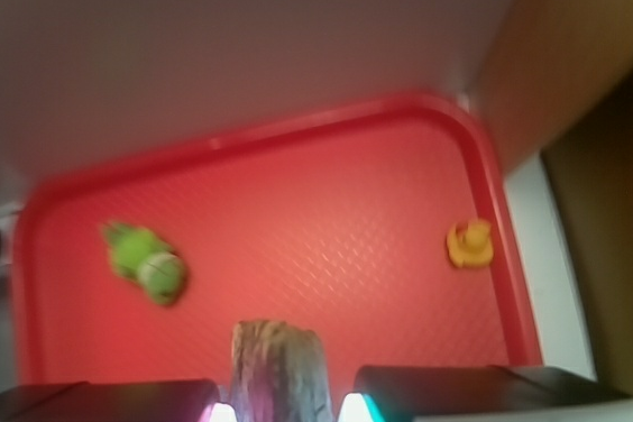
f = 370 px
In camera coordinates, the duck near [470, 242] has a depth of 24.1 cm.
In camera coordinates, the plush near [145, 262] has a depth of 26.8 cm.
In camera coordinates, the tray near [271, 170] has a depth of 28.6 cm.
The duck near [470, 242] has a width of 2.8 cm.
